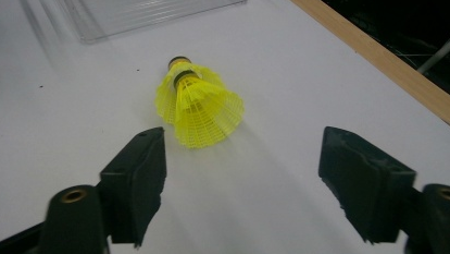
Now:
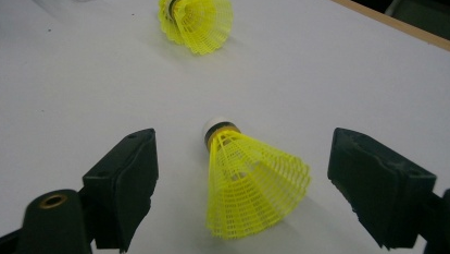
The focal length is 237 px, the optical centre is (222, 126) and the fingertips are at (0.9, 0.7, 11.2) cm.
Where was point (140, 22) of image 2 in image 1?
[143, 83]
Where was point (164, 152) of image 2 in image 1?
out of view
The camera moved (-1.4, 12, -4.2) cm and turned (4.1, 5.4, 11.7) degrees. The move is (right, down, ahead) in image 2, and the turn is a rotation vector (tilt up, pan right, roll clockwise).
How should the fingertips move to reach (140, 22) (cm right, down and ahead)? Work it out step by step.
In image 1: (143, 83)
Lens distortion: small
With the camera's turn undone = (143, 83) rotated by (-4.1, -5.4, -11.7) degrees = (113, 119)
Shift in y = 119 - 22 = 97 px
Pixels from centre = 119 - 126 = -7 px
Depth = (focal length * move down - pixels from centre * move ahead) / shift = (237 * 12 - (-7) * (-4.2)) / 97 = (2844 - 29.4) / 97 = 2814.6 / 97 = 29.0 cm
Right of the camera = (x - centre x) * depth / focal length = (140 - 222) * 29.0 / 237 = -10.0 cm
Down from the camera = (y - centre y) * depth / focal length = (22 - 126) * 29.0 / 237 = -12.7 cm
From the fingertips = (right, down, depth) - fingertips = (-10.0, -12.7, 29.0) - (0.9, 0.7, 11.2) = (-10.9, -13.4, 17.8) cm
Would closing now pinch that exact spot? no
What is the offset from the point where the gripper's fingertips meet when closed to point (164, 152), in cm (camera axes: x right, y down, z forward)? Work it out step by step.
In image 1: out of view, so can't triangulate
Estimated depth ~ 18.0 cm
Right of the camera = (x - centre x) * depth / focal length = (164 - 222) * 18.0 / 237 = -4.4 cm
Down from the camera = (y - centre y) * depth / focal length = (152 - 126) * 18.0 / 237 = 2.0 cm
From the fingertips = (right, down, depth) - fingertips = (-4.4, 2.0, 18.0) - (0.9, 0.7, 11.2) = (-5.3, 1.3, 6.8) cm
Would closing now pinch that exact spot? no
